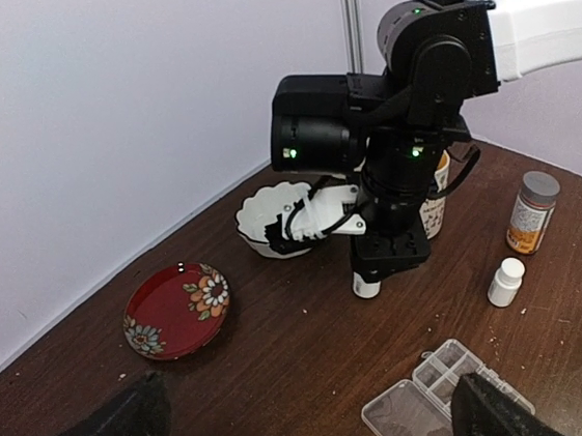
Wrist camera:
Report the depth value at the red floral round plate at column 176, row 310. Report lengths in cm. Somewhere near 44.4 centimeters.
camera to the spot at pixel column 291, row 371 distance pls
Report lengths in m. That's 0.361 meters.
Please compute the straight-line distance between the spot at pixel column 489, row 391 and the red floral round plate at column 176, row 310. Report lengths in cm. roughly 43.1 centimeters
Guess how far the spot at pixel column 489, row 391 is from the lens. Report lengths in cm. Roughly 7.4 centimeters from the viewpoint.
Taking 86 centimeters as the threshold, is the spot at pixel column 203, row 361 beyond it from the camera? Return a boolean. False
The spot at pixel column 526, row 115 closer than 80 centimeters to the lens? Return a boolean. True
